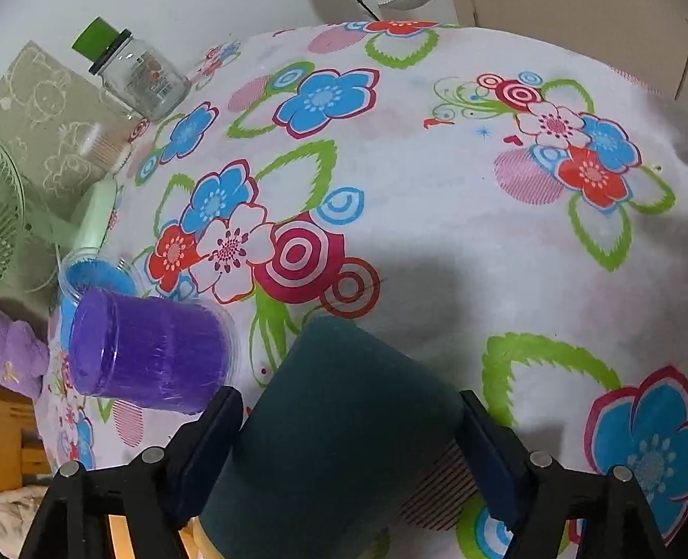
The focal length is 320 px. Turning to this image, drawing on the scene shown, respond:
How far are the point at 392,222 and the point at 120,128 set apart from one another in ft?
1.658

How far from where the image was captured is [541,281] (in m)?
0.119

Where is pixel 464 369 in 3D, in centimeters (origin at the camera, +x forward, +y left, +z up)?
(12.1, -5.0, -3.7)

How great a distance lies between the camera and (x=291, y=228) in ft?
0.593

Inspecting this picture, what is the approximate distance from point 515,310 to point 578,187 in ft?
0.242

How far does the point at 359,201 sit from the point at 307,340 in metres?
0.095

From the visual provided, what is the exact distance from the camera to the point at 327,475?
7.9cm

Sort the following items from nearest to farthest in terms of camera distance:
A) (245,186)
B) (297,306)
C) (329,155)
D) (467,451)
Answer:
1. (467,451)
2. (297,306)
3. (329,155)
4. (245,186)

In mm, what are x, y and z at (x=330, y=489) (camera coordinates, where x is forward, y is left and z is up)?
(78, 4, -60)

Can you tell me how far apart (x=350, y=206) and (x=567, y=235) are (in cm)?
11.1

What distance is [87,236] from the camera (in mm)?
308

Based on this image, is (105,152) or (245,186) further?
(105,152)

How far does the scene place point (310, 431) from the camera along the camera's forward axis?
83 millimetres

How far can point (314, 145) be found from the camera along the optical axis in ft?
0.642

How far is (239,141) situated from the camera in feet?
0.773

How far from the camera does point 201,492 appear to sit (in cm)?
6.6

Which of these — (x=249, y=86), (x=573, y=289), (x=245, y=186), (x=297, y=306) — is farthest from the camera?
(x=249, y=86)

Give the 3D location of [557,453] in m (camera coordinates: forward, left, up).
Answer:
(0.093, -0.087, -0.068)

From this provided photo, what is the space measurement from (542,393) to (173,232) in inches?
10.67

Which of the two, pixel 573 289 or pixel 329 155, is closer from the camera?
pixel 573 289

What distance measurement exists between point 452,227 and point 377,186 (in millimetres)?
48

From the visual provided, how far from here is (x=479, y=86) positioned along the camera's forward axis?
0.531ft

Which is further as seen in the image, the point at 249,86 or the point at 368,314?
the point at 249,86
